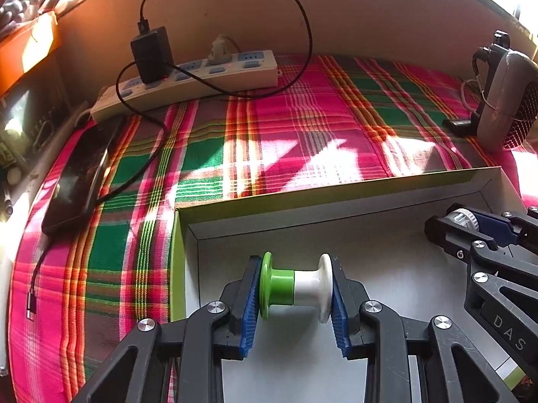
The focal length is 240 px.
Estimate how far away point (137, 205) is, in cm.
15.4
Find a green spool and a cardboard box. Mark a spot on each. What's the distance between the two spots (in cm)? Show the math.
Green spool: pixel (277, 285), depth ≈ 9.9 cm
Cardboard box: pixel (304, 391), depth ≈ 9.0 cm
Difference in the image plane ≈ 6.0 cm
Depth difference = 9.9 − 9.0 = 0.9 cm
Straight-line distance = √(difference in the image plane² + depth difference²) = √(6.0² + 0.9²) = 6.1 cm
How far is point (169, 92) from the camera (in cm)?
22.5
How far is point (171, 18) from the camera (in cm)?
24.0
